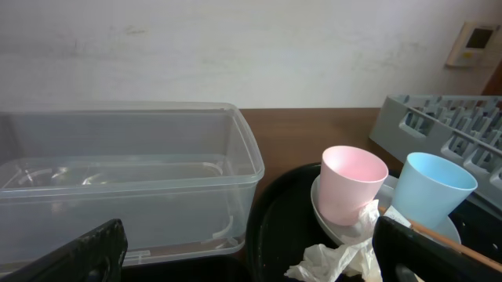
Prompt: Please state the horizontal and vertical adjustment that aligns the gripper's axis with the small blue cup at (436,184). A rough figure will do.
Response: 22 cm to the right, 10 cm down

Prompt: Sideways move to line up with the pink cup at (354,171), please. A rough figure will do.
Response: 14 cm to the right

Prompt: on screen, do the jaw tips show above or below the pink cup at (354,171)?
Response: Below

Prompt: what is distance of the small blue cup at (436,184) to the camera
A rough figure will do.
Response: Roughly 29 cm

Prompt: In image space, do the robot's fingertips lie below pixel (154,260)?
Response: No

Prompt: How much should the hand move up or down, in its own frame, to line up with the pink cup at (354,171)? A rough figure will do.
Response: 11 cm down

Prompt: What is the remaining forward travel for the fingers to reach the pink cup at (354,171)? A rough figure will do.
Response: Roughly 22 cm

